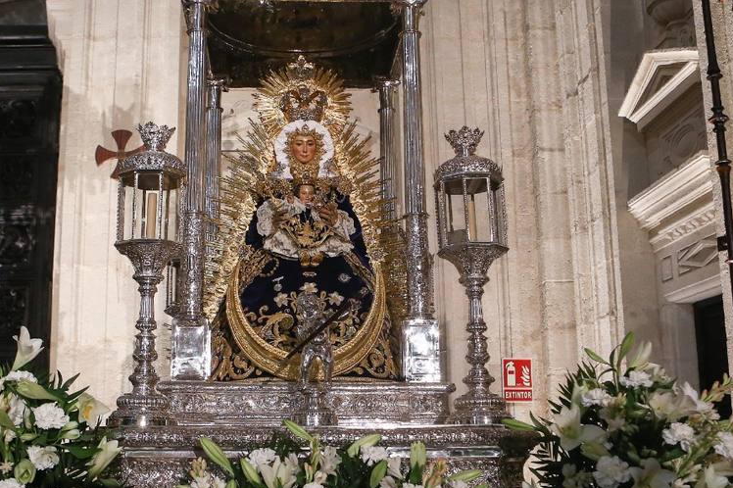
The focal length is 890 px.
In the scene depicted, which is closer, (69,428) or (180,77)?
(69,428)

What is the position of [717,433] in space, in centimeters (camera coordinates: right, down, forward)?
(84, 46, 219)

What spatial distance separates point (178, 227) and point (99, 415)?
120 centimetres

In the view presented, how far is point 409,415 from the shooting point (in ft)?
10.2

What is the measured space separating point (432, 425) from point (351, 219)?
3.63ft

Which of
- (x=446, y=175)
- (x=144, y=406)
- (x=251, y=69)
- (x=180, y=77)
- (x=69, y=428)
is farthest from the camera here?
(x=180, y=77)

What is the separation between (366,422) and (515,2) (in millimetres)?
3177

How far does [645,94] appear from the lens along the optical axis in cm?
433

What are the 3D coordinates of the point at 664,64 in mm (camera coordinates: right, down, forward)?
(1341, -810, 4144)

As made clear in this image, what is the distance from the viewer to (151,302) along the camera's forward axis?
120 inches

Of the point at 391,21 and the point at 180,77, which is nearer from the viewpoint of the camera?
the point at 391,21

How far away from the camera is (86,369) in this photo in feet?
14.7

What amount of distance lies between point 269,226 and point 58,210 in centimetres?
168

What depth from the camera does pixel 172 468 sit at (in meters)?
2.55

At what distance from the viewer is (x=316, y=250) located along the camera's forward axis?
11.7 feet

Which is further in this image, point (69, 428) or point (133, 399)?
point (133, 399)

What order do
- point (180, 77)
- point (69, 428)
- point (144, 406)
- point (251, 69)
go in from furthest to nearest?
point (180, 77) → point (251, 69) → point (144, 406) → point (69, 428)

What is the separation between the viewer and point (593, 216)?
4.61 meters

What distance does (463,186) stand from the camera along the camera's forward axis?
329cm

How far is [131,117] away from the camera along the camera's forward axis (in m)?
4.80

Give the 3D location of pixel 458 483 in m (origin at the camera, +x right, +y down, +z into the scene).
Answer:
(0.23, 0.60, 2.21)

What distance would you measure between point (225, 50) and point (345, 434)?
199cm

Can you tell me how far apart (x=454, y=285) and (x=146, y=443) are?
2480 millimetres
